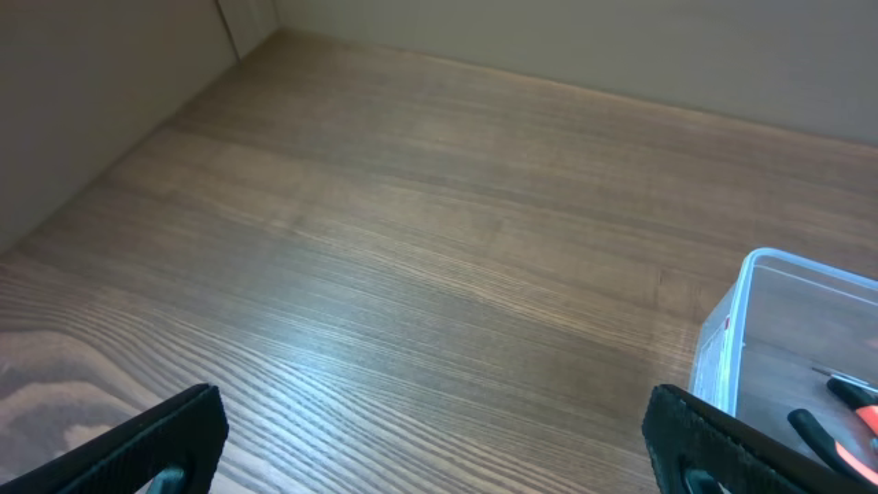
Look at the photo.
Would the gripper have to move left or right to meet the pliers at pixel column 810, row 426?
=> Right, I think.
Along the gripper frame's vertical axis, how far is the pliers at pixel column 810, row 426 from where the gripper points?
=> 18.7 cm down.
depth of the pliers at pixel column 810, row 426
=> Maybe 32.3 cm.
